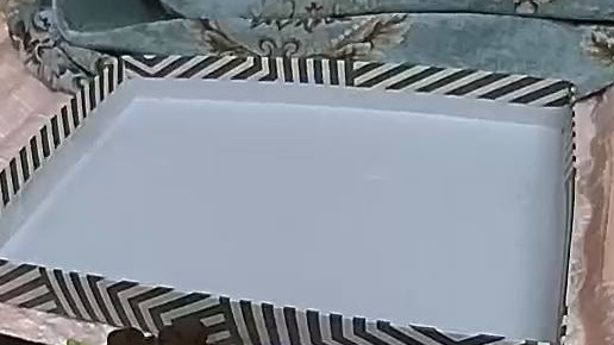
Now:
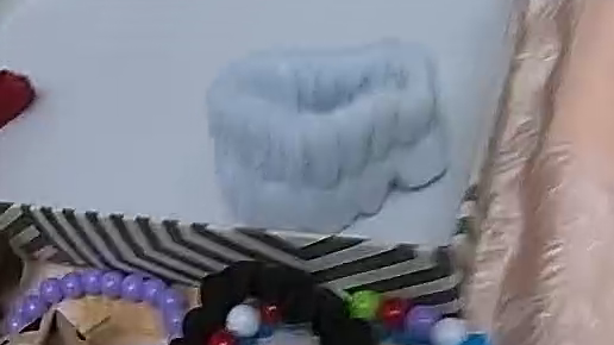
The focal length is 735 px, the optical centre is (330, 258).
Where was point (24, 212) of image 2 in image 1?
[227, 307]
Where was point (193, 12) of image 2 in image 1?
[294, 153]
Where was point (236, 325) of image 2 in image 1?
out of view
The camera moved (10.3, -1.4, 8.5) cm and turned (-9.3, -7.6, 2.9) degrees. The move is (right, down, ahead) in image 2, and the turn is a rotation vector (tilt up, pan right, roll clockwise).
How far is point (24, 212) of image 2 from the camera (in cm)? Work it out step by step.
Match in image 1: (227, 307)
Lens distortion: too large to triangulate
Depth ≈ 23.8 cm
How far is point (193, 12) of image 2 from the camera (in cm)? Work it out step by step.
Match in image 1: (294, 153)
Lens distortion: too large to triangulate
Depth ≈ 36.0 cm
